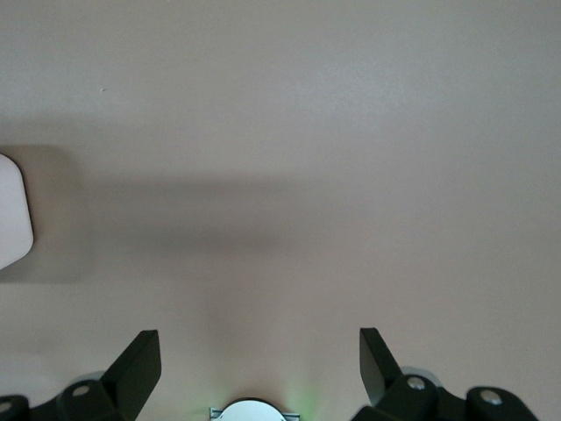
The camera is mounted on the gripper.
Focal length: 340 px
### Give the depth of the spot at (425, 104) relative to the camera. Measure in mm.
Roughly 534 mm from the viewpoint.

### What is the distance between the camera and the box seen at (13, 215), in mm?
Looks like 559 mm.

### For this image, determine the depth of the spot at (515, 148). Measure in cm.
I'd say 54.1 cm.

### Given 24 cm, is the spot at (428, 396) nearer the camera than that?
Yes.

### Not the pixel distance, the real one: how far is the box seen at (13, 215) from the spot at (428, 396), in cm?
approx 67.5 cm

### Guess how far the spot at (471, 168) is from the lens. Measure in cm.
55.3 cm or so.

